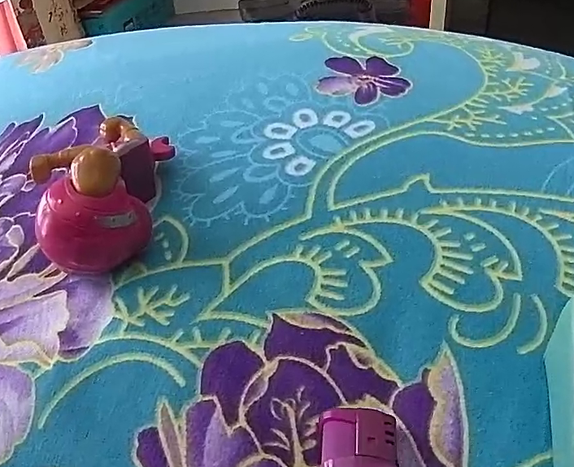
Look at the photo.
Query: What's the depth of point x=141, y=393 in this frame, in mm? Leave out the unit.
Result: 138
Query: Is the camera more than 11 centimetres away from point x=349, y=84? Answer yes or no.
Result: Yes
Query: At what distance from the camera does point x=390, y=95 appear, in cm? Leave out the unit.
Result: 22.2
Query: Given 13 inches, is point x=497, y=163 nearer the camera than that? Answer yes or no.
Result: Yes
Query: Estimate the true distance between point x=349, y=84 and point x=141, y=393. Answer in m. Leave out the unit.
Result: 0.167
